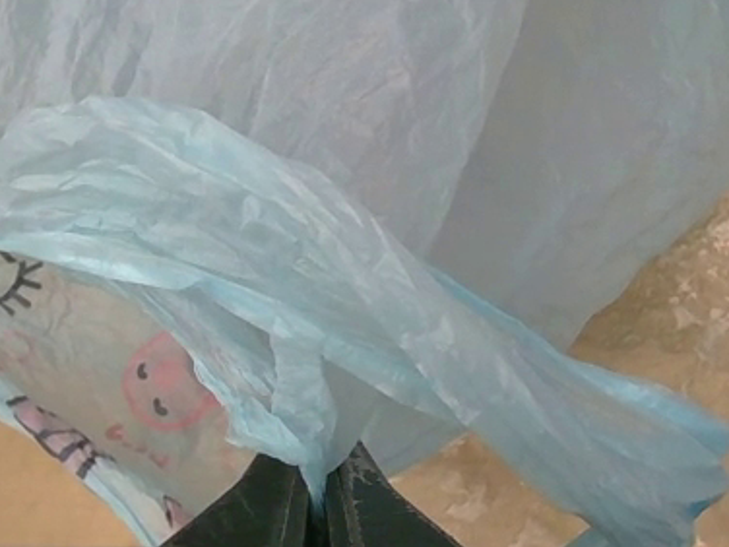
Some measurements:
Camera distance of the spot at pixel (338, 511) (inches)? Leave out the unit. 3.8
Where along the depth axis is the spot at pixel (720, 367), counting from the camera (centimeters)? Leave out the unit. 29.1
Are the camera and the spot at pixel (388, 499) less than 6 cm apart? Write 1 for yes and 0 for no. 0
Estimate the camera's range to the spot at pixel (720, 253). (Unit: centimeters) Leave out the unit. 29.1
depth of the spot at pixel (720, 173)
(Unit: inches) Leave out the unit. 11.3
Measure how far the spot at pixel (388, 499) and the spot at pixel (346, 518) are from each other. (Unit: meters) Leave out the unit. 0.009
